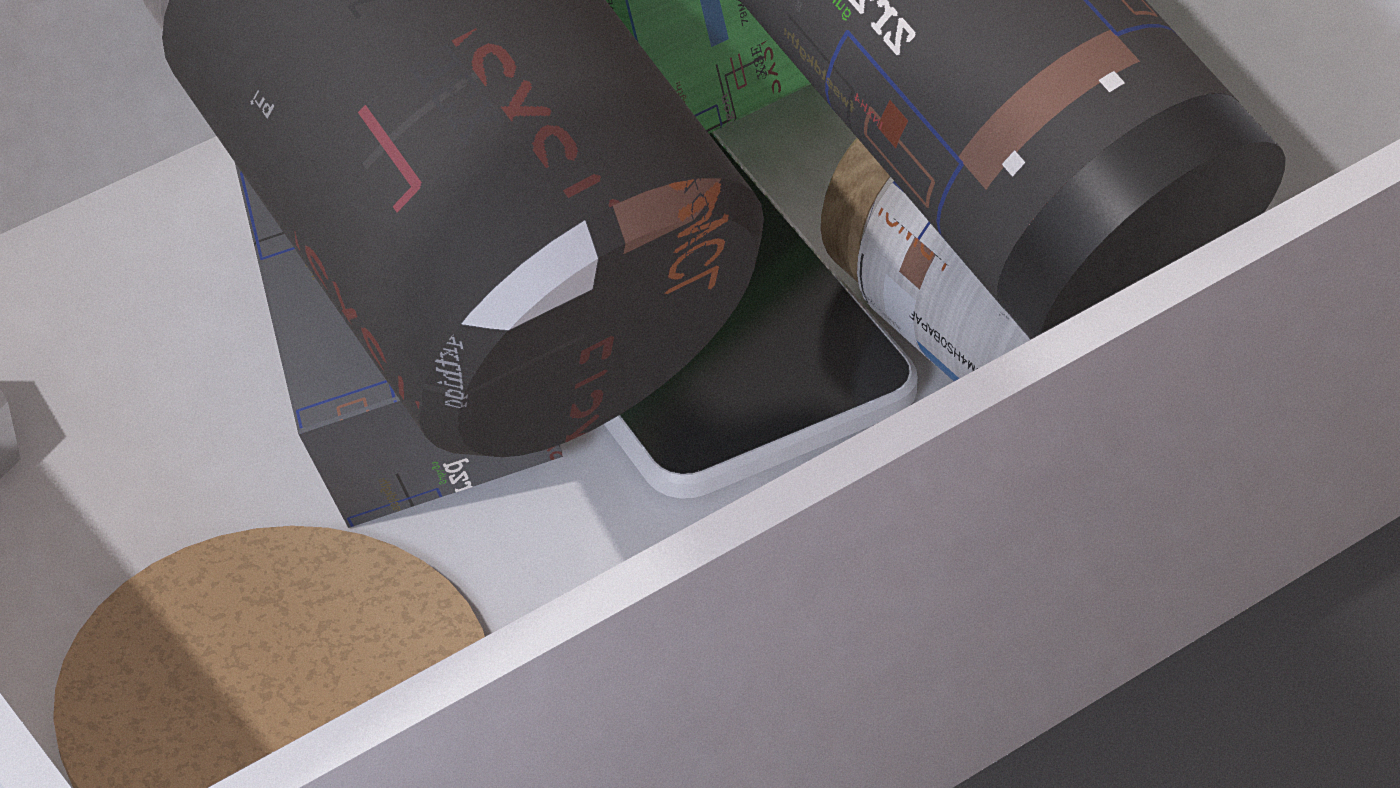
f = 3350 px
How much distance separates the camera from the spot at (768, 91)? Answer in a sentence. From the lens, the spot at (768, 91) is about 857 millimetres away.
How much distance separates the camera from the spot at (1037, 161)? Answer in a sentence. From the lens, the spot at (1037, 161) is about 714 millimetres away.
How much distance separates the camera from the spot at (945, 61)? Answer in a sentence. From the lens, the spot at (945, 61) is about 726 millimetres away.
How much distance separates the camera from the spot at (708, 671)? Answer in a sentence. From the lens, the spot at (708, 671) is about 662 millimetres away.
How much distance separates the camera from the spot at (289, 204)? Answer in a sentence. From the lens, the spot at (289, 204) is about 725 millimetres away.
How much distance separates the camera from the spot at (1284, 193)? Answer in a sentence. From the lens, the spot at (1284, 193) is about 879 millimetres away.
I'd like to know the distance between the spot at (1284, 193) and the spot at (537, 75). Answer in a sentence. The distance separating the spot at (1284, 193) and the spot at (537, 75) is roughly 258 millimetres.
Where along the depth axis is the spot at (537, 75), counting from the camera? Answer in a sentence. From the viewpoint of this photo, the spot at (537, 75) is 703 millimetres away.
